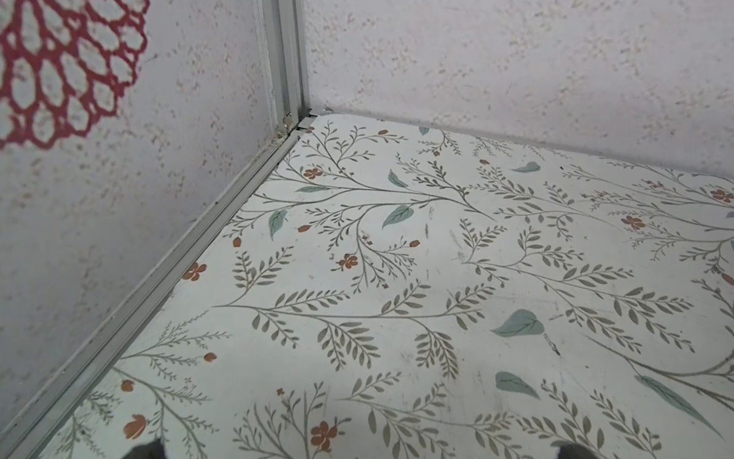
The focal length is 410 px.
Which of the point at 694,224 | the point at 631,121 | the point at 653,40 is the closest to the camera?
the point at 694,224

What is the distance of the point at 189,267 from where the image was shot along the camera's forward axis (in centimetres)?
28.7

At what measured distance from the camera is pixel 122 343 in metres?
0.24

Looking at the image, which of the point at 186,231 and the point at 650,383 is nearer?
the point at 650,383

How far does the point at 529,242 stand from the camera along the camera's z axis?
12.10 inches

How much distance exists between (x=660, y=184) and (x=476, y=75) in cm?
18.9

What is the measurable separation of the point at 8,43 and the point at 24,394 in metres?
0.20

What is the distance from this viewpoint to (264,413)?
0.21m

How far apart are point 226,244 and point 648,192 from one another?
0.34 meters

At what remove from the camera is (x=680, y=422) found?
0.702 ft

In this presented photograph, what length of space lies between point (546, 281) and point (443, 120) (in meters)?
0.24

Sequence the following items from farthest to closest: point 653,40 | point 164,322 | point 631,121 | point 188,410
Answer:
point 631,121
point 653,40
point 164,322
point 188,410

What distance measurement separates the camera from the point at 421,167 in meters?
0.38

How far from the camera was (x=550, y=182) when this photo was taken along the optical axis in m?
0.36

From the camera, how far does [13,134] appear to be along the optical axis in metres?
0.23

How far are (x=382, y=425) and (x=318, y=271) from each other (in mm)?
108

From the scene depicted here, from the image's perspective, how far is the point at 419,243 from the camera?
30.5 cm

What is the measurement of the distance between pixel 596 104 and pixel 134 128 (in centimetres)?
40.8

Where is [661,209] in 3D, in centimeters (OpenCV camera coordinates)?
(23.3, -1.4, 33.3)

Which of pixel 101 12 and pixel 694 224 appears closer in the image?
pixel 101 12

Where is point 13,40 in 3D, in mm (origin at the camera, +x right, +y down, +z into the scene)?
(-189, -94, 217)

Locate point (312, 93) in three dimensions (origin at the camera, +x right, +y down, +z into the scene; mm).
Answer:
(-67, -152, 498)

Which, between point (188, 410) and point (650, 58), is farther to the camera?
point (650, 58)
